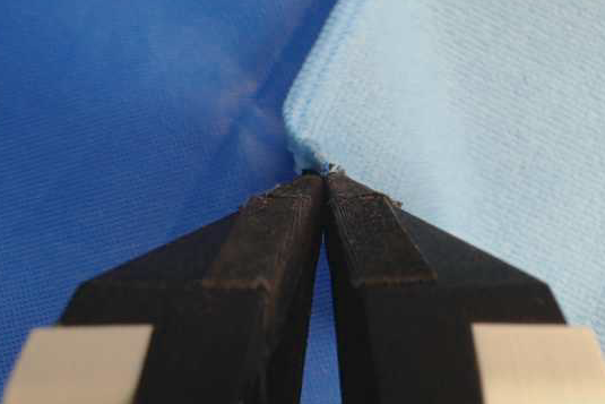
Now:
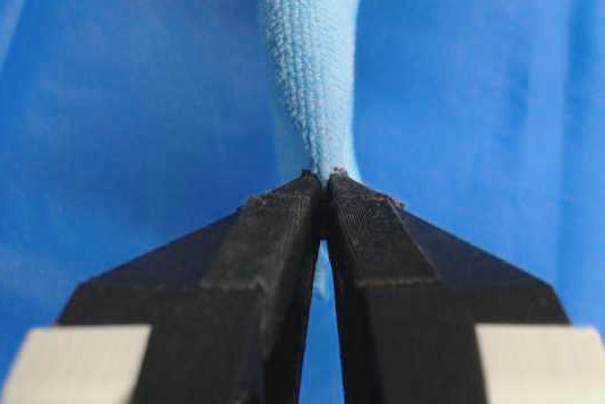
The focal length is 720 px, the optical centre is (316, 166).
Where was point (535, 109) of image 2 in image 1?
out of view
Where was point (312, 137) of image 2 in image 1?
moved
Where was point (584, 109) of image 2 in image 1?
out of view
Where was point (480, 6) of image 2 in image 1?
out of view
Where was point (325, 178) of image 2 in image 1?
moved
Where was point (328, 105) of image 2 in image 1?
moved
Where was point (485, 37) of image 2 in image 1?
out of view
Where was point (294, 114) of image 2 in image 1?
moved
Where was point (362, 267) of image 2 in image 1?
on the gripper
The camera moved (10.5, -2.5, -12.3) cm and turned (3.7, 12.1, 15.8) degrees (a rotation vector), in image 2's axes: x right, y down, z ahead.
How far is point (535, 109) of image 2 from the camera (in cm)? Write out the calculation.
Match in image 1: out of view, so can't triangulate
Depth ≈ 35.7 cm
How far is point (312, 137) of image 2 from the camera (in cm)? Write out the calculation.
Match in image 1: it moved, so can't triangulate
Depth ≈ 15.8 cm
